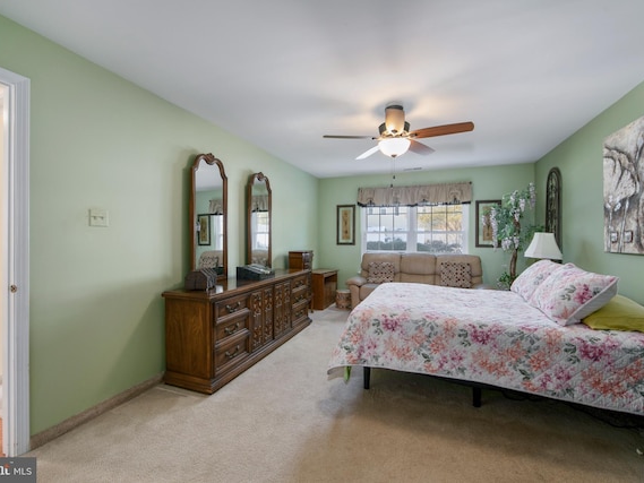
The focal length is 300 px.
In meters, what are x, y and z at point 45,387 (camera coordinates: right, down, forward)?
(-1.75, 0.92, 1.86)

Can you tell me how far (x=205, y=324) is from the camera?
2469mm

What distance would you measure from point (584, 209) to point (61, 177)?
4.74 metres

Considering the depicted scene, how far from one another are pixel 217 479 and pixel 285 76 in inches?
104

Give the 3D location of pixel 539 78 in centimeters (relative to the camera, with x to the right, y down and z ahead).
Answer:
(166, -124, 227)

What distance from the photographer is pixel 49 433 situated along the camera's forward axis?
187cm

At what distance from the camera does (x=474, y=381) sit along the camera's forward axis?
210cm

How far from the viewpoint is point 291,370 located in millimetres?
2914

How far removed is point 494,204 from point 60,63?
5636 millimetres

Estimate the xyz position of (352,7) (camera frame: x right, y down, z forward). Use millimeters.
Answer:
(162, -1239, 1569)

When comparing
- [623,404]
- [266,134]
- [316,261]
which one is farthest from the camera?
[316,261]

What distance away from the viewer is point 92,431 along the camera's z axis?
1970 millimetres

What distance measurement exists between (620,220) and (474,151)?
80.6 inches

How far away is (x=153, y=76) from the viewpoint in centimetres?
229

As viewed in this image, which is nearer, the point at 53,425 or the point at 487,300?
the point at 53,425

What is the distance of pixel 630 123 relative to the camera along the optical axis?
241 cm

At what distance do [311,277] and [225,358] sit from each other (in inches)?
96.3

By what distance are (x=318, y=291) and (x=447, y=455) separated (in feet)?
11.5

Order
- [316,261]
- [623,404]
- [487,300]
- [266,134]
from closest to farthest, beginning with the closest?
1. [623,404]
2. [487,300]
3. [266,134]
4. [316,261]

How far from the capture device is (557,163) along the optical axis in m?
3.96

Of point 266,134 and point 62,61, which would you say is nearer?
point 62,61

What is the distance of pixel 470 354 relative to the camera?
210 cm

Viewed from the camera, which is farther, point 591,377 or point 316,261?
point 316,261
